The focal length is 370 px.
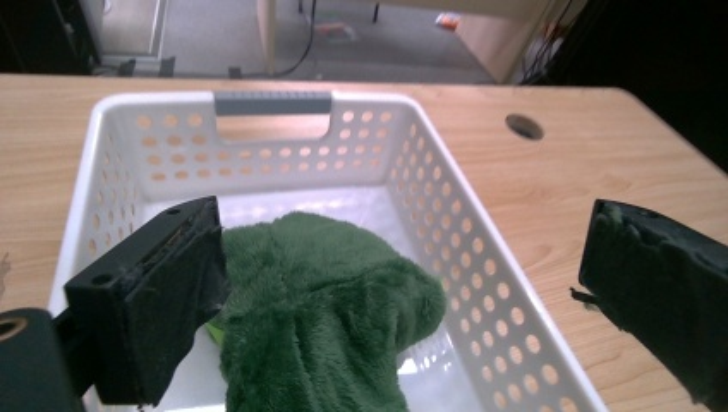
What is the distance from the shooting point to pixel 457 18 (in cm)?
229.1

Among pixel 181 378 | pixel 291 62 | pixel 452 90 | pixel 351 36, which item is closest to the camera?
pixel 181 378

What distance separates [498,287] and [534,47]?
2014 mm

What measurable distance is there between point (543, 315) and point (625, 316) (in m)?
0.109

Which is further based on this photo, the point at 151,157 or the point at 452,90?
the point at 452,90

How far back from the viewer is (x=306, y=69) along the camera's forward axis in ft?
5.559

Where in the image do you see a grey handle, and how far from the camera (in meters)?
(273, 103), 0.250 meters

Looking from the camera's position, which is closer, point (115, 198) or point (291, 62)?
point (115, 198)

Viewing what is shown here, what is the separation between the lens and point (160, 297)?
0.066 m

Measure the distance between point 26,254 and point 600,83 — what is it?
156.6cm

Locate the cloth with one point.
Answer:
(321, 301)

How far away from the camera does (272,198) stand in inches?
11.73

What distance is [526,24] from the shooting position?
1.769 meters

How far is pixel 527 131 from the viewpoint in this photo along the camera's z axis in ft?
1.469

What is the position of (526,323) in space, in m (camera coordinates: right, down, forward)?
(0.082, 0.059, 0.187)

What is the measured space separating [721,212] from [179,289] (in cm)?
56.6

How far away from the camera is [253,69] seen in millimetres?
1637

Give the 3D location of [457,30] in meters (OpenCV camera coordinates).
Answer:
(0.578, -1.093, 2.299)

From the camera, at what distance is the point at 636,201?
1.315 feet
